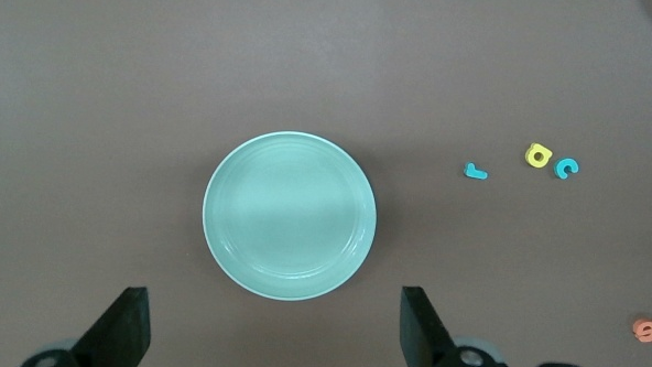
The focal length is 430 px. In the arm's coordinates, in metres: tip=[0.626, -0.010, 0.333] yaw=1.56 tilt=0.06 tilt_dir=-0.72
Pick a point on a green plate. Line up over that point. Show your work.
Green plate: pixel (290, 214)
Going straight down, the gripper lands at: (304, 151)
Gap right in the image ≈ -0.019 m
Gap up in the image ≈ -0.075 m
Image right, in the arm's axes = (cos(yaw), sin(yaw)) = (cos(1.56), sin(1.56)) = (0.011, 1.000)
Image up, in the arm's axes = (-sin(yaw), cos(yaw)) = (-1.000, 0.011)
Move = gap right * image right + gap up * image up = -0.019 * (0.011, 1.000) + (-0.075) * (-1.000, 0.011) = (0.075, -0.020) m
New position = tip + move = (0.626, -0.010) + (0.075, -0.020) = (0.701, -0.030) m
Length of the move = sqrt(0.075^2 + (-0.020)^2) = 0.078 m
Lined up to begin with (within 0.02 m)? 0.078 >= 0.02, so no
